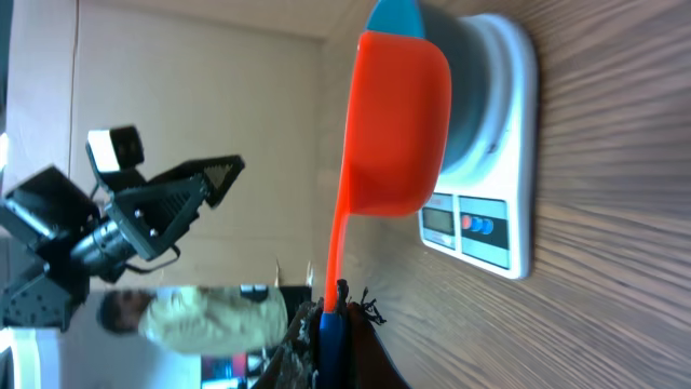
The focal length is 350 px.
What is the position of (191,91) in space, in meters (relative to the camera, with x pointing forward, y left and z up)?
(0.916, 0.396, 0.267)

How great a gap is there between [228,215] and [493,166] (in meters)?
0.857

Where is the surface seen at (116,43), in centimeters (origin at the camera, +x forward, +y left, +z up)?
(84.6, 55.2, 36.4)

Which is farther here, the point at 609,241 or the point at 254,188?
the point at 254,188

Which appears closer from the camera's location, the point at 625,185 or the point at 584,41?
the point at 625,185

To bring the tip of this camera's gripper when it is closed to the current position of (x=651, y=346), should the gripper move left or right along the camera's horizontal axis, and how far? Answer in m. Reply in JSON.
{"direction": "right", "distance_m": 0.168}

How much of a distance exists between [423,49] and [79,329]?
510mm

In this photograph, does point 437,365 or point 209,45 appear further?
point 209,45

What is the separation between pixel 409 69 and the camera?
95 mm

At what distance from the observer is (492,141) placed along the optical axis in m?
0.273

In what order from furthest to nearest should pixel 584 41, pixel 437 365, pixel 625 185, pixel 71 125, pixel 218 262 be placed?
pixel 218 262 → pixel 71 125 → pixel 437 365 → pixel 584 41 → pixel 625 185

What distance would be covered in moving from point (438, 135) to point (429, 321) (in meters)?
0.361

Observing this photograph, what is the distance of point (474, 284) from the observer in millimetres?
334

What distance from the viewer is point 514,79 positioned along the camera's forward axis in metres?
0.258

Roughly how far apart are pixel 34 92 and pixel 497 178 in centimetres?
101.8

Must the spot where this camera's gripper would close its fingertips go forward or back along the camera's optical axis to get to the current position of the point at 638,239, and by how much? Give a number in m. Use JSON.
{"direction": "forward", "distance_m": 0.101}

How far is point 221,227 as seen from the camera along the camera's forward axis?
3.301 feet

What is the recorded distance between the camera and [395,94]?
9.5 centimetres

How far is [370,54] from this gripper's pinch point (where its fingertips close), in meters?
0.073

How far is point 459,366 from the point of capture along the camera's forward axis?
352mm

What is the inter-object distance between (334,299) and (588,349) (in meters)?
0.222

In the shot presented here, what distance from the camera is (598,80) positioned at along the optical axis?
22.1 cm

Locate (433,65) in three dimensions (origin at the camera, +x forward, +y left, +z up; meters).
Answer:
(0.097, -0.025, 0.036)

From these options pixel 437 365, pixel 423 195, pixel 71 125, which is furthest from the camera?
pixel 71 125

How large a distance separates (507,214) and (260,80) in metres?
0.851

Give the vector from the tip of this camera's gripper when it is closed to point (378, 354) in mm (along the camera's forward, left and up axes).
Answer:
(-30, -7, 5)

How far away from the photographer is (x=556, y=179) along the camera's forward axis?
25.0 cm
